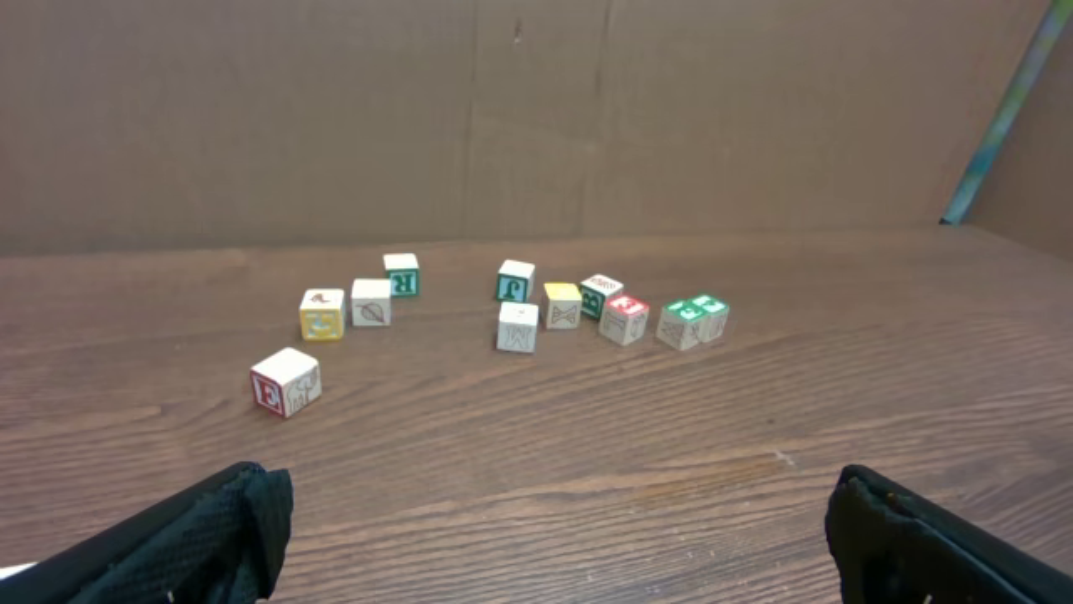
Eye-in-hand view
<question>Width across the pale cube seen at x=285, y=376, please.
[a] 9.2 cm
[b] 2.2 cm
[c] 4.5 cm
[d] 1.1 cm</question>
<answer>c</answer>
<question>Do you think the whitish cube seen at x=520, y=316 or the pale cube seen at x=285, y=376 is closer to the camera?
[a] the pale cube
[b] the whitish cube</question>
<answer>a</answer>
